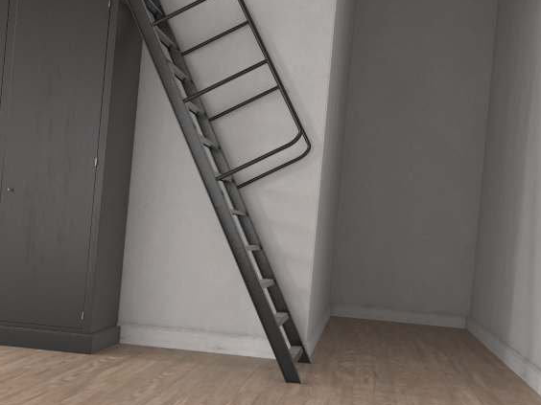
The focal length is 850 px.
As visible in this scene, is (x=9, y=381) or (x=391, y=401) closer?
(x=9, y=381)

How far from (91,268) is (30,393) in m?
1.39

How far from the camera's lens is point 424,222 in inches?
361

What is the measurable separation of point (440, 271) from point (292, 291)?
12.5 feet

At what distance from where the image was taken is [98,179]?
5.29 metres

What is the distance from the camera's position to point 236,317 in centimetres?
577

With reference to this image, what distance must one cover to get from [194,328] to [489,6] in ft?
17.6

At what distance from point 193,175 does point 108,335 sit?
1217 millimetres

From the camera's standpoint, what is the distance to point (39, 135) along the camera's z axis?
5.35 metres

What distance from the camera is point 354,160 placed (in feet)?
30.5

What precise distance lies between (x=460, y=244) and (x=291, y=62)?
4075 mm

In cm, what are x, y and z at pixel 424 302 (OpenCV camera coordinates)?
(167, 108, 914)

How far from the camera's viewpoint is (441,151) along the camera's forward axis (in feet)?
30.2

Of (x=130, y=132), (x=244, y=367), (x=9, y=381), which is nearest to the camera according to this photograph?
(x=9, y=381)

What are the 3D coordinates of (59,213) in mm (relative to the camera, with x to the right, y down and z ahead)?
(-1308, 73, 5310)

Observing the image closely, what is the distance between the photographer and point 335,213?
8583 millimetres

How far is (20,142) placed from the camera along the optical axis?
5359 mm

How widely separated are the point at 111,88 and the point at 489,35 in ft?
17.1

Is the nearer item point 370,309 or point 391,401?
point 391,401

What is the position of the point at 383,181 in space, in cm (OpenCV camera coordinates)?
(123, -23, 924)

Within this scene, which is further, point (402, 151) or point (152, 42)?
point (402, 151)

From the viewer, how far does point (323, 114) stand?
5.76 metres

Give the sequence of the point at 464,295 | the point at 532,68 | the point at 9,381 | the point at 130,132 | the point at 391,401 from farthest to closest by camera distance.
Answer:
the point at 464,295
the point at 532,68
the point at 130,132
the point at 391,401
the point at 9,381
